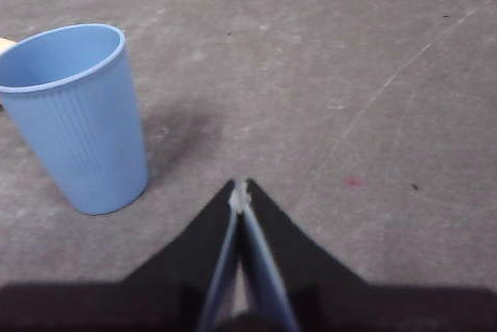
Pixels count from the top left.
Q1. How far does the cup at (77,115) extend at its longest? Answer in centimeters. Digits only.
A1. 12.3

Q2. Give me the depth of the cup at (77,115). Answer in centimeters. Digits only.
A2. 26.4

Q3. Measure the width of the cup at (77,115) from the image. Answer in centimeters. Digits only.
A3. 6.9

